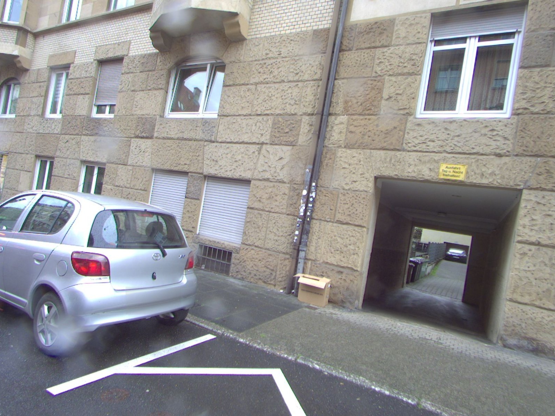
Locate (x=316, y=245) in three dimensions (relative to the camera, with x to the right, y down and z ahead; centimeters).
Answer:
(76, 70, 662)

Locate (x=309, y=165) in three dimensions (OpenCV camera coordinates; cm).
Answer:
(62, -80, 671)

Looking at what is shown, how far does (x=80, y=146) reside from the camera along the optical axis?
35.9ft

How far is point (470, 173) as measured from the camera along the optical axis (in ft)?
18.1

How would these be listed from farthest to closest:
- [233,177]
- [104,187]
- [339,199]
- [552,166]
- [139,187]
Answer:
[104,187]
[139,187]
[233,177]
[339,199]
[552,166]

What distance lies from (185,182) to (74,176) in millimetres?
4738

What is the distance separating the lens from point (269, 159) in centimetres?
736

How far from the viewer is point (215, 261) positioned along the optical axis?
26.3 ft

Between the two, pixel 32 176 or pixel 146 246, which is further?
pixel 32 176

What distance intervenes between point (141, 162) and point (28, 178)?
6104mm

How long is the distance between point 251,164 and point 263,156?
0.32 meters

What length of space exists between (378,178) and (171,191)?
17.4 ft

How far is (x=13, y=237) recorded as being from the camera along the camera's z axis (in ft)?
11.7

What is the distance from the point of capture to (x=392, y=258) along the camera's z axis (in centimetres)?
1171

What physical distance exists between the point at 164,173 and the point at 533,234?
7962mm

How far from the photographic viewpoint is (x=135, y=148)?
9593 mm

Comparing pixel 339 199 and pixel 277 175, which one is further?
pixel 277 175

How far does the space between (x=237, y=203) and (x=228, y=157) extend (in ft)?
3.45

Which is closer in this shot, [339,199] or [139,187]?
[339,199]

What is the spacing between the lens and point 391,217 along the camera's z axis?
10.8 m

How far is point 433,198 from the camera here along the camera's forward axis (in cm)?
784

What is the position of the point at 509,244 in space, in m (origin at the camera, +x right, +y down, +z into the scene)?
(4.14, 0.64, 6.21)

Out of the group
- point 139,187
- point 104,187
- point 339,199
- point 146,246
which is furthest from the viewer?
point 104,187
